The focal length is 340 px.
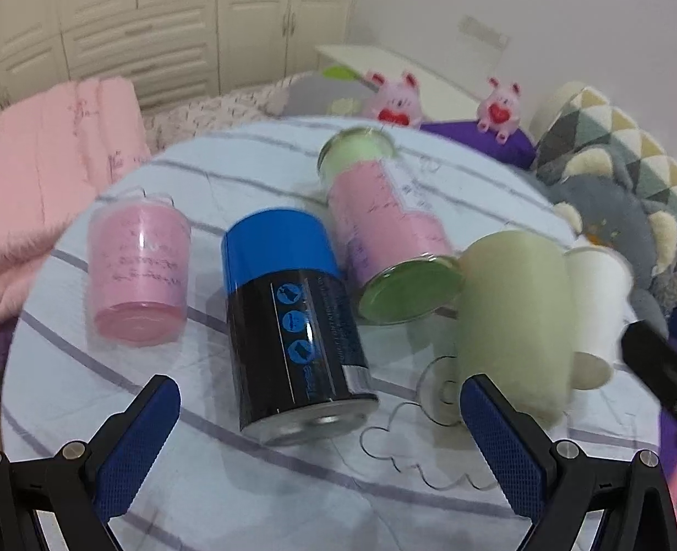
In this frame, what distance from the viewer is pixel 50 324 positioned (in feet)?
0.554

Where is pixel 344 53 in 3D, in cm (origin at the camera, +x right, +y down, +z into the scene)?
(4.4, -101.9, 132.6)

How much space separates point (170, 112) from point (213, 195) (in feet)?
4.021

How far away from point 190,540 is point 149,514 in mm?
25

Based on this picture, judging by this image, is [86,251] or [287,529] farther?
[86,251]

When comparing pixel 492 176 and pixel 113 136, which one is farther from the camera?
pixel 113 136

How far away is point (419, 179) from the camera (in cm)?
31.4

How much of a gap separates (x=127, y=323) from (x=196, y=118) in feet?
4.104

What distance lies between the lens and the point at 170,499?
0.128m

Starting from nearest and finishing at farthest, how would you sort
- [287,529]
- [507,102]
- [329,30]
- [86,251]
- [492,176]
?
[287,529], [86,251], [492,176], [507,102], [329,30]

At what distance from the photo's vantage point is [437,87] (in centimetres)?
119.0

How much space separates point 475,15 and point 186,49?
135.4cm

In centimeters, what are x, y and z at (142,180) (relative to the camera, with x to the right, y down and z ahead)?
(-17.6, -8.7, 26.3)

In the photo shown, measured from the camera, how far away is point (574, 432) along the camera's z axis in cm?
17.7

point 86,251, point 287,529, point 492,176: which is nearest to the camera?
point 287,529

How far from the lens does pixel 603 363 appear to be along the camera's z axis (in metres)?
0.161

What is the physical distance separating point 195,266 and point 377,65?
141.3cm

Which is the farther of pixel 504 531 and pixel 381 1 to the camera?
pixel 381 1

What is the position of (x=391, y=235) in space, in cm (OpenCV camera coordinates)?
(2.8, -2.2, 18.1)

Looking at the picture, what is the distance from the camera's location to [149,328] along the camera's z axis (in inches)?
6.39

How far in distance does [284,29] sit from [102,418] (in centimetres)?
196.7

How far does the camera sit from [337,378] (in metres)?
0.130

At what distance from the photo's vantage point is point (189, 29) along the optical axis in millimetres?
1231
